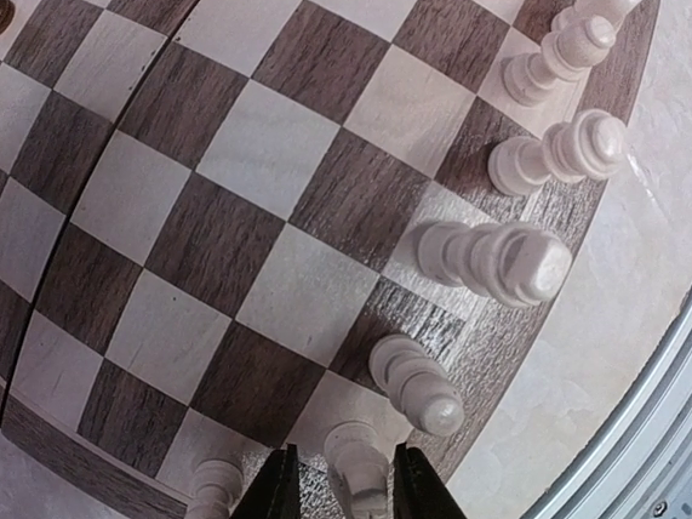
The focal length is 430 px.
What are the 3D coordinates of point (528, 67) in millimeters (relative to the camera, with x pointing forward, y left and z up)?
(108, -53, 56)

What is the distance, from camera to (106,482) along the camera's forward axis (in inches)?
4.46

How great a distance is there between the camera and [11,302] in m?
0.107

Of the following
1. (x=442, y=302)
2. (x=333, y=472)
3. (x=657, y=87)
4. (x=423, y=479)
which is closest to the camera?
(x=423, y=479)

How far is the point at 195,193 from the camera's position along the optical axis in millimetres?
112

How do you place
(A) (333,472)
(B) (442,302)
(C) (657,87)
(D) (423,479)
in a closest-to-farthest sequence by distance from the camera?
(D) (423,479) → (A) (333,472) → (B) (442,302) → (C) (657,87)

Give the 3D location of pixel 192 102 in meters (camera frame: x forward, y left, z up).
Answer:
(0.110, 0.043, 0.044)

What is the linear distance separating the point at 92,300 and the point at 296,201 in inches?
2.63

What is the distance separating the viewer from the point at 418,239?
11.9 cm

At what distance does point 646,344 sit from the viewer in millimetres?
158

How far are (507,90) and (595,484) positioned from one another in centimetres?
17.7

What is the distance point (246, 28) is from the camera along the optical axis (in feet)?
0.362

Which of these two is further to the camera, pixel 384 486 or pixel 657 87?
pixel 657 87

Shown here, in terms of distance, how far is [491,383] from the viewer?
125mm

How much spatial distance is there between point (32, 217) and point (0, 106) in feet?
0.140

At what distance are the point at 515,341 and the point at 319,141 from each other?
0.276 feet

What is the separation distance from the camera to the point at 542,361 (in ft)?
0.500

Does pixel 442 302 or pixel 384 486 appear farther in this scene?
pixel 442 302

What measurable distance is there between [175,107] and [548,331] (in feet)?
0.496

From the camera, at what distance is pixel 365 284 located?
0.118 meters

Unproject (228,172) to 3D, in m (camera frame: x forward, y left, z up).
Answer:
(0.113, 0.032, 0.024)

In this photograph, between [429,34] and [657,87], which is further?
[657,87]

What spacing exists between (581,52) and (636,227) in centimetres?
10.3
